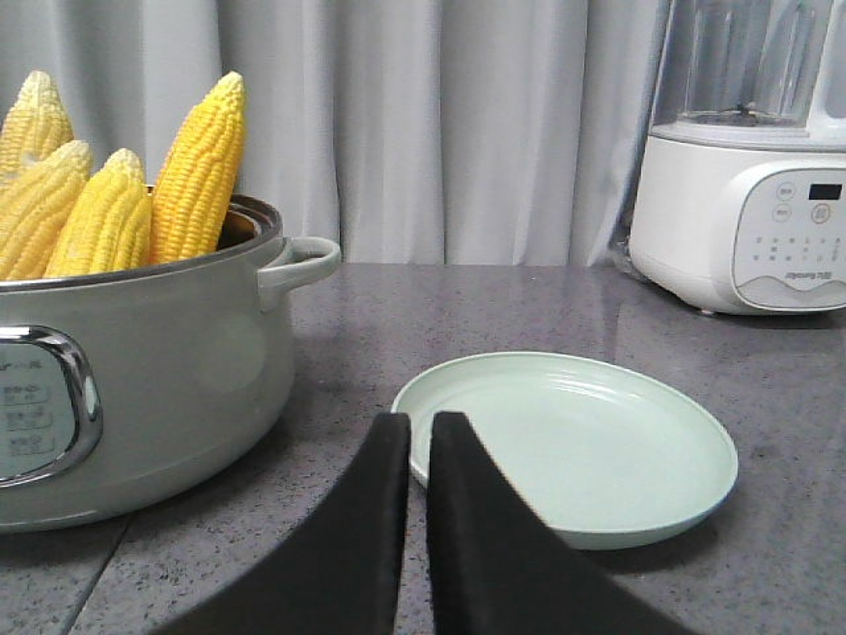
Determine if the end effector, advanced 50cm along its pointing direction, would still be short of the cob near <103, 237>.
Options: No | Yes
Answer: No
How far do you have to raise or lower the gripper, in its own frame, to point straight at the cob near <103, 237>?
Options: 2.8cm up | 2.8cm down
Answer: 2.8cm down
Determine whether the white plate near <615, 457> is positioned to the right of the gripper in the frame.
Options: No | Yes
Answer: Yes
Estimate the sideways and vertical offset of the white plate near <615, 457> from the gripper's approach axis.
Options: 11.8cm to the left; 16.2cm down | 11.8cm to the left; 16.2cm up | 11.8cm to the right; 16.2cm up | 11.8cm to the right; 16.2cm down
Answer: 11.8cm to the right; 16.2cm down
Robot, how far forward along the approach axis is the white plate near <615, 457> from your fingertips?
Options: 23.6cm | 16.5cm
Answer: 23.6cm
